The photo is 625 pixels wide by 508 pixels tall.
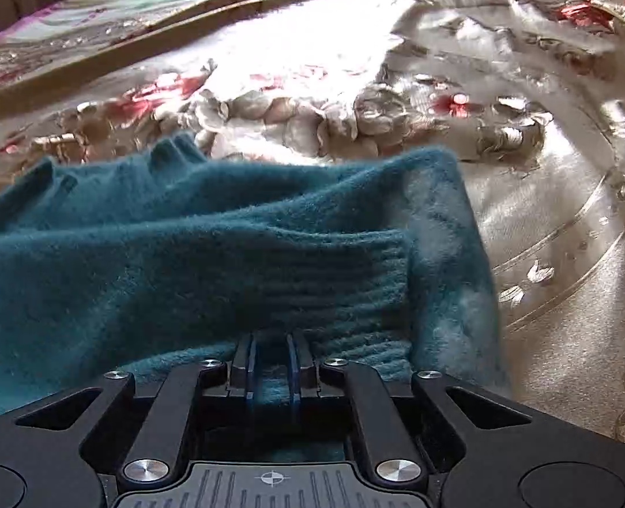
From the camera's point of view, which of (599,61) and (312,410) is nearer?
(312,410)

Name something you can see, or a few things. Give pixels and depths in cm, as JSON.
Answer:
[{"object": "teal sweater", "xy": [89, 281], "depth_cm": 16.2}]

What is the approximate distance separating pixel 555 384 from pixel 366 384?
109mm

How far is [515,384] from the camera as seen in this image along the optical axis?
154 millimetres

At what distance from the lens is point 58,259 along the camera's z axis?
164mm

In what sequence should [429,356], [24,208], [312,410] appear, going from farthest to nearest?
[24,208] → [429,356] → [312,410]

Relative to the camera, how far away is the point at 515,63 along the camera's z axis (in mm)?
342

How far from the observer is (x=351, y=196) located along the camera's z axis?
0.197 meters

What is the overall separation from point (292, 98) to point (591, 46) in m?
0.345

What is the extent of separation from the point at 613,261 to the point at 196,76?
1.244 feet

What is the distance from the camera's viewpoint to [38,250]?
0.543 feet

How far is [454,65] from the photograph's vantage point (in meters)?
0.347

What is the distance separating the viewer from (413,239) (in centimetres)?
17.5

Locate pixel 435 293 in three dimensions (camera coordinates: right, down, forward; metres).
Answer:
(0.046, 0.015, 0.156)

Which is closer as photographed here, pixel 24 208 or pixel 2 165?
pixel 24 208

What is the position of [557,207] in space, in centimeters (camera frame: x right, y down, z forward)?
(13.6, -2.5, 20.9)

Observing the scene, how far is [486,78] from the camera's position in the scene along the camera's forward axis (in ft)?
1.064

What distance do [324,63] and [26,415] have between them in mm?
370
